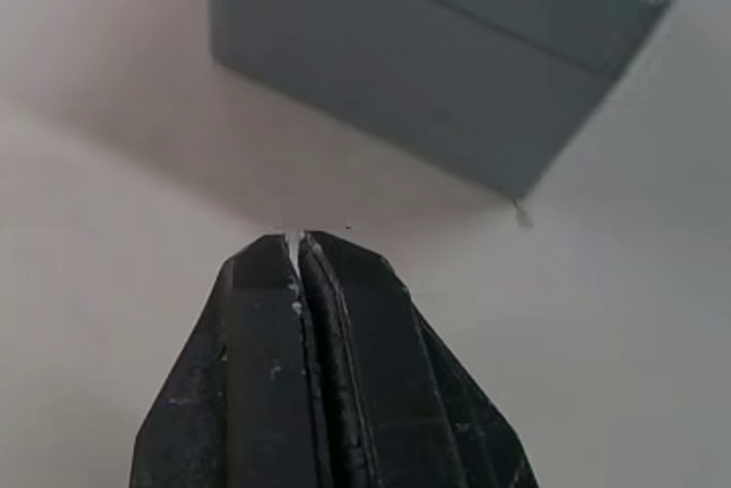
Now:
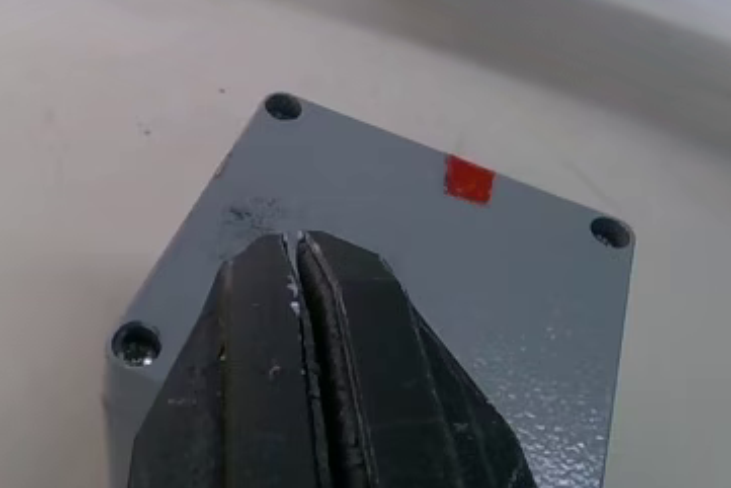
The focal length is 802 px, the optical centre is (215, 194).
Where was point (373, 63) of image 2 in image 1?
out of view
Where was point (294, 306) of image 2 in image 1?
on the gripper
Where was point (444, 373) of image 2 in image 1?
on the gripper
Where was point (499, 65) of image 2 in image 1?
out of view
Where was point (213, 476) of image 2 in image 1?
on the gripper
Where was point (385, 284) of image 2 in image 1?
on the gripper
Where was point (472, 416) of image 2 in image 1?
on the gripper
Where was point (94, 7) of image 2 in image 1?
out of view
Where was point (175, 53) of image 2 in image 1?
out of view
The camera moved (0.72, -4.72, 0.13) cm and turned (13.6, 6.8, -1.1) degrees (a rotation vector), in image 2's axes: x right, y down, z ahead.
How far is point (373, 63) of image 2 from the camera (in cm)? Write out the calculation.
Same point in image 1: out of view, so can't triangulate
Depth ≈ 25.7 cm
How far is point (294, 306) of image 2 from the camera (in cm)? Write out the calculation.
Same point in image 1: it moves with the camera, so can't triangulate
Depth ≈ 7.5 cm
